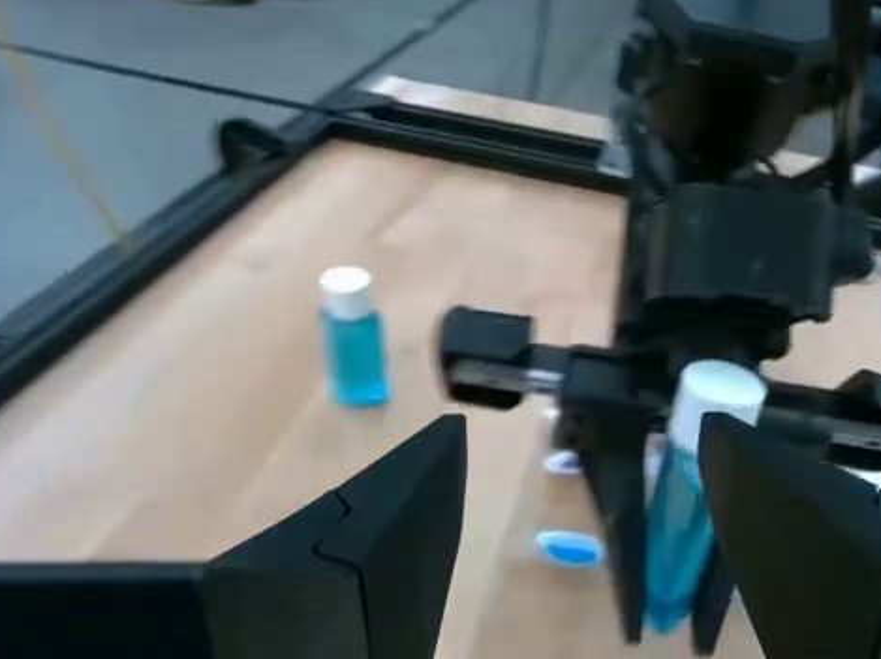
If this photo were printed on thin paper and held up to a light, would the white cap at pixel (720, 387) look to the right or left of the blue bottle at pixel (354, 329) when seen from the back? Left
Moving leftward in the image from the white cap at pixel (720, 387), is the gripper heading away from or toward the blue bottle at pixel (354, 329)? Toward
